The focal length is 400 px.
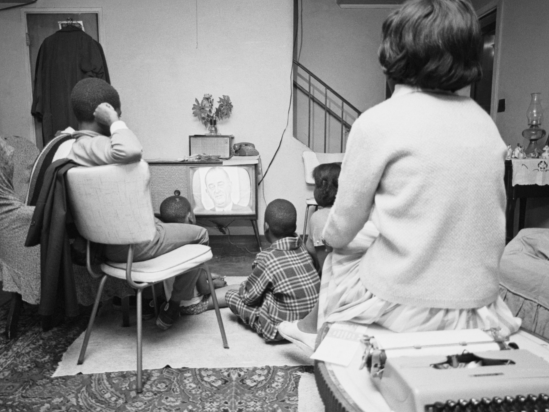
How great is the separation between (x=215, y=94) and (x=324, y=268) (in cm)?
343

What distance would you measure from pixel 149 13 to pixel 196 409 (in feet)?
13.0

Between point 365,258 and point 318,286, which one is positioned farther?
point 318,286

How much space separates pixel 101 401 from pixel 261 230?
3030 mm

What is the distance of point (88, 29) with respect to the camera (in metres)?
4.08

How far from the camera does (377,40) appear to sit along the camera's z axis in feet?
17.9

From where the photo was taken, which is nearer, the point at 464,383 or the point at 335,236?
the point at 464,383

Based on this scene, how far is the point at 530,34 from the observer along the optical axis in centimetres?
387

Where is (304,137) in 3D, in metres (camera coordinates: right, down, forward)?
(0.40, -0.95, 5.55)

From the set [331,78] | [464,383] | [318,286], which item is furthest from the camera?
[331,78]

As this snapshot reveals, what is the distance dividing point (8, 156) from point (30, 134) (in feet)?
8.74

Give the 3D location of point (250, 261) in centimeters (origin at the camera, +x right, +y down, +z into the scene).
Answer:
(-21, 47, 346)

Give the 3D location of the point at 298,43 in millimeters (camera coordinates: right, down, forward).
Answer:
(326, -2191, 5406)

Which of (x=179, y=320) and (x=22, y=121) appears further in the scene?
(x=22, y=121)

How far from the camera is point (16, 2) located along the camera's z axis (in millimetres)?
4020

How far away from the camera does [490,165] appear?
80 centimetres

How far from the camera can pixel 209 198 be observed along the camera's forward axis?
373 cm

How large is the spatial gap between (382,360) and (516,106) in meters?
4.29

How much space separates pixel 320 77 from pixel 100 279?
4337mm

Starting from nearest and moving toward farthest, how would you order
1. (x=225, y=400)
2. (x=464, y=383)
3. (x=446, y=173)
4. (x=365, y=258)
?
(x=464, y=383) → (x=446, y=173) → (x=365, y=258) → (x=225, y=400)

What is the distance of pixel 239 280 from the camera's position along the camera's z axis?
2872mm

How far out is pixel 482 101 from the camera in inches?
218

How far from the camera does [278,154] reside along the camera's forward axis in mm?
4304
